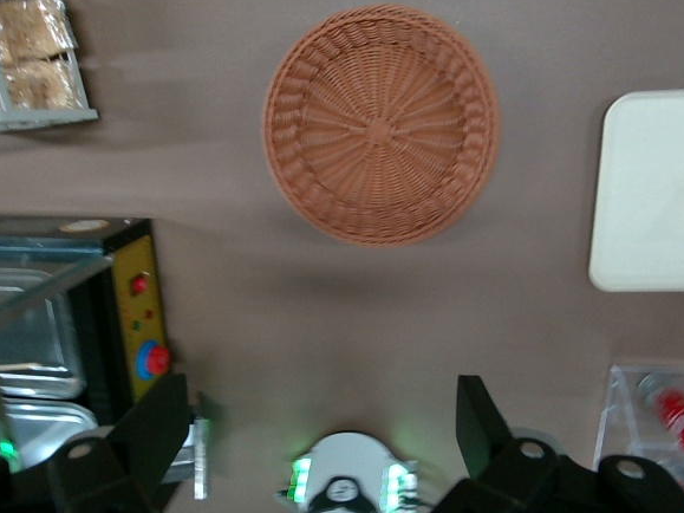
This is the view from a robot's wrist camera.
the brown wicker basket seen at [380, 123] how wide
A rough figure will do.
29 cm
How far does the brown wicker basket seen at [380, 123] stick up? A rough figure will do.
5 cm
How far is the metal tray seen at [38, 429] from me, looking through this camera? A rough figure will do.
64 cm
